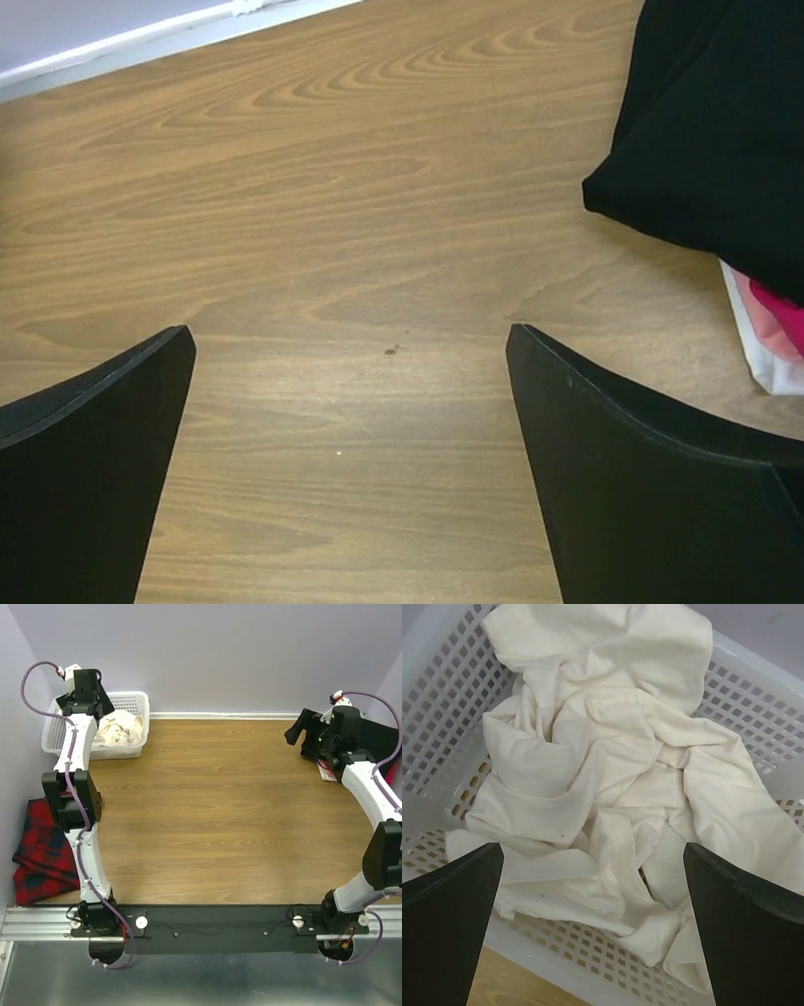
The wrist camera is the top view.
(1) fingers to the black t-shirt at x=736, y=77 how far
A rough figure will do.
Solution: From the fingertips, the distance to the black t-shirt at x=736, y=77 comes to 0.21m.
